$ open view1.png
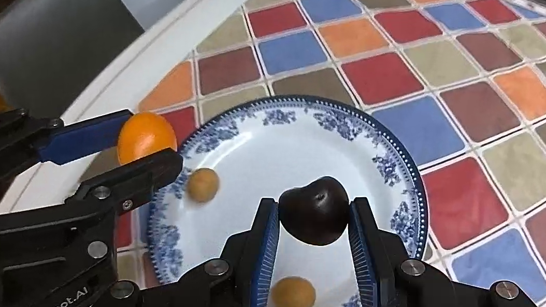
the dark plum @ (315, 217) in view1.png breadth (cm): 2.7
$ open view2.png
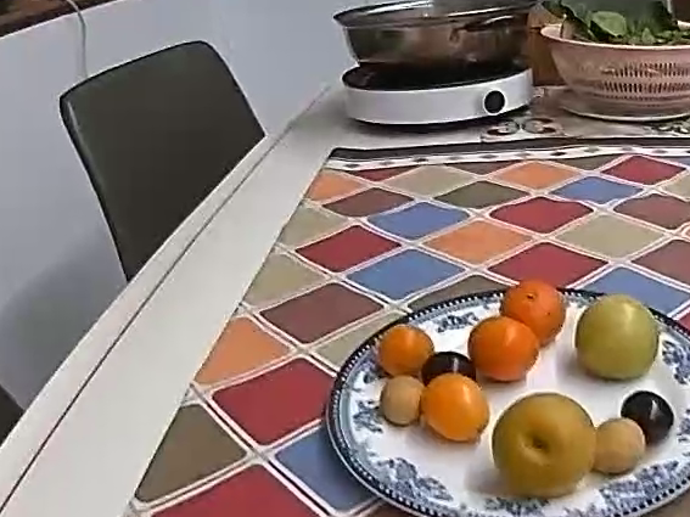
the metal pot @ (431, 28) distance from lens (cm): 82.2
